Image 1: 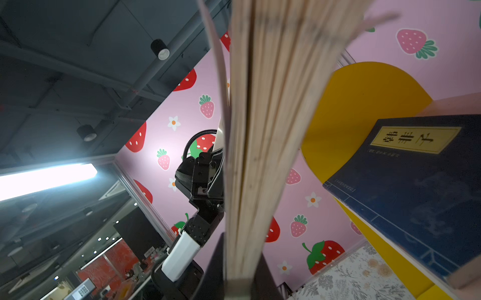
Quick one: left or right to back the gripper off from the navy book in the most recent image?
left
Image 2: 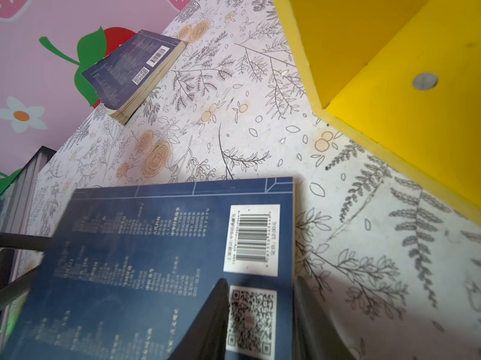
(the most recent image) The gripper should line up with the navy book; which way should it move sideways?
left
